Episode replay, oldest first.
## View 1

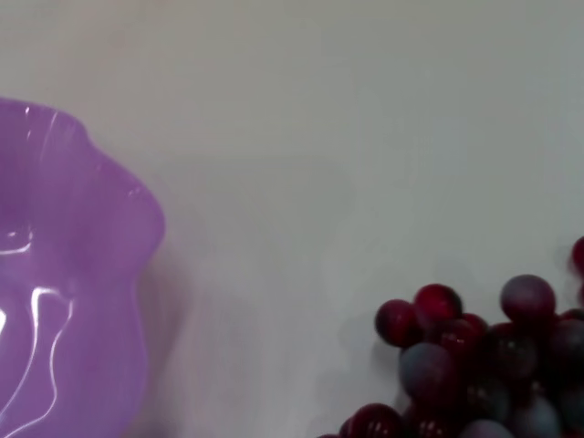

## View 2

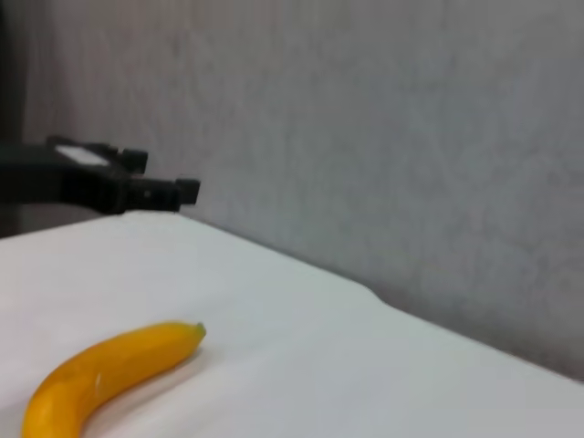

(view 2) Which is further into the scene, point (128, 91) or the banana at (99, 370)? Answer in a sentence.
Point (128, 91) is more distant.
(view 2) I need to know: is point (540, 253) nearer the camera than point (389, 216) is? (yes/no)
yes
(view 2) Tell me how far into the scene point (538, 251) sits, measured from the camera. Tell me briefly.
Depth: 53.5 cm.
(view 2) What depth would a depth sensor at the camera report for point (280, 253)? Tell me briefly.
Roughly 74.9 cm.
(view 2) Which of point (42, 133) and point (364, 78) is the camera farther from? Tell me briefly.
Probably point (42, 133).
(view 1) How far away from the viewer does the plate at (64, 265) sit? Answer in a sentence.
I'd say 24.7 cm.
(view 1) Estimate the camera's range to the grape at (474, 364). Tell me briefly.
Close to 18.3 cm.
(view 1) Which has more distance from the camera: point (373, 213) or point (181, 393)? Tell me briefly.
Point (373, 213), by depth.
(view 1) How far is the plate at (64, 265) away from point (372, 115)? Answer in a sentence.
I'd say 18.7 cm.
